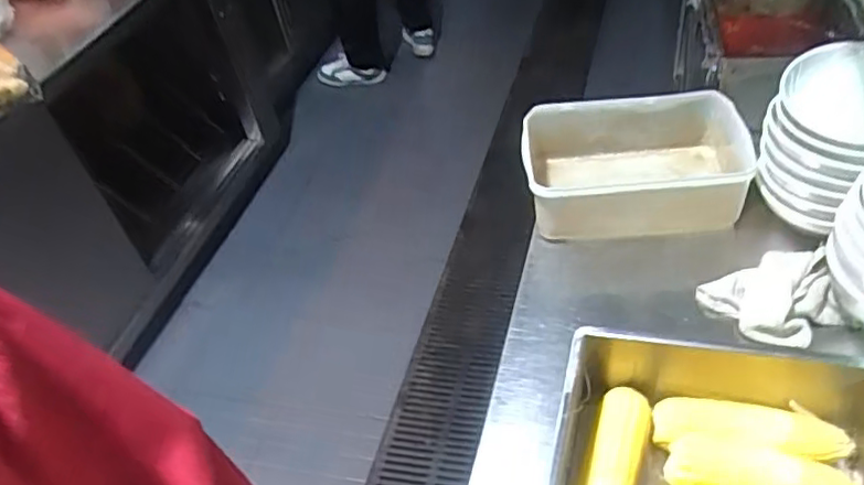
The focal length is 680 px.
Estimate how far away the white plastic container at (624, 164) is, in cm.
97.0
